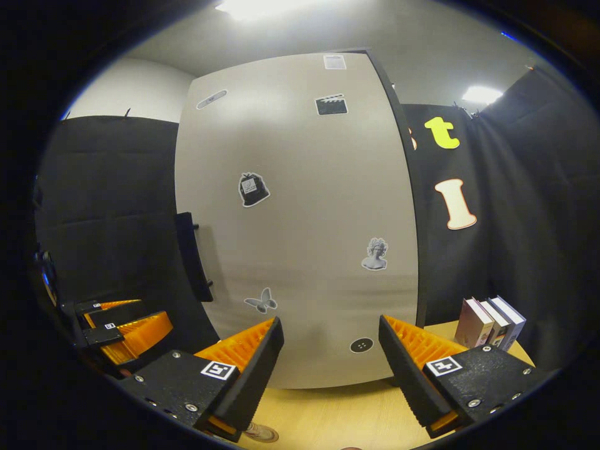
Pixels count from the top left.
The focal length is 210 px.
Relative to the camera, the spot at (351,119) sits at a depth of 25.6 cm.
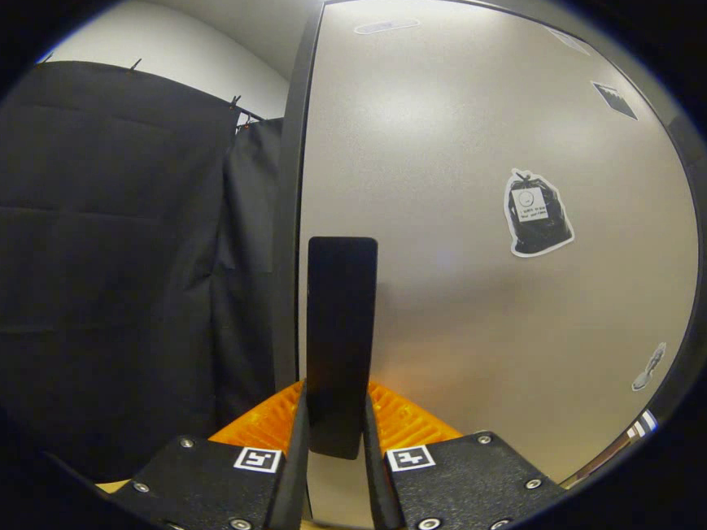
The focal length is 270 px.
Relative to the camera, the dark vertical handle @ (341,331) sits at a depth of 10.9 cm.
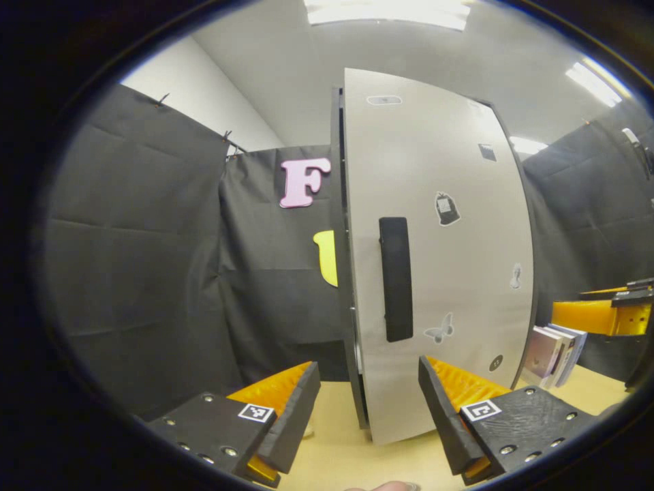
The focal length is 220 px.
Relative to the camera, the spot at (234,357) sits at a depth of 72.9 cm.
